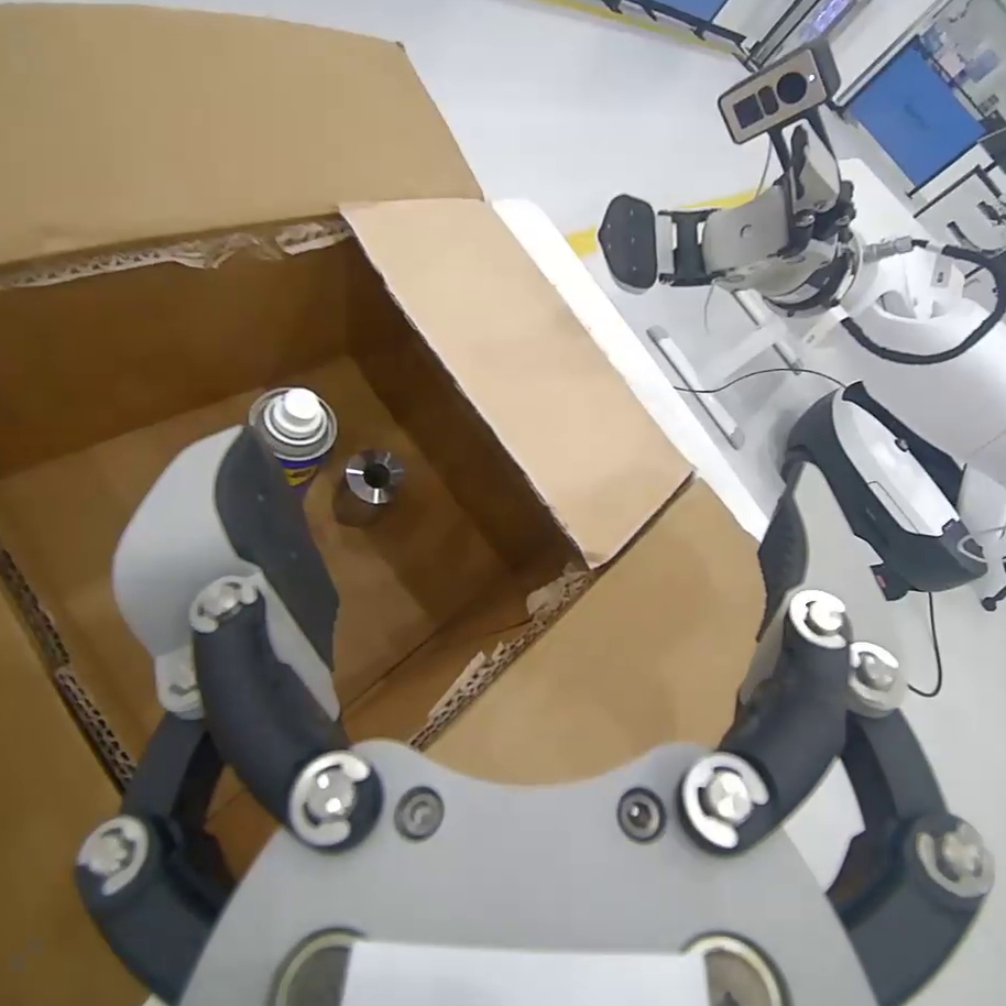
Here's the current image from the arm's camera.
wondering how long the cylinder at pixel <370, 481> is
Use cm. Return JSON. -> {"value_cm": 5.3}
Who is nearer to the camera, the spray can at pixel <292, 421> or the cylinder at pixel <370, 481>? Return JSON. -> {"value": "spray can"}
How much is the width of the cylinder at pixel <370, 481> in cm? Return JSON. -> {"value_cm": 3.5}
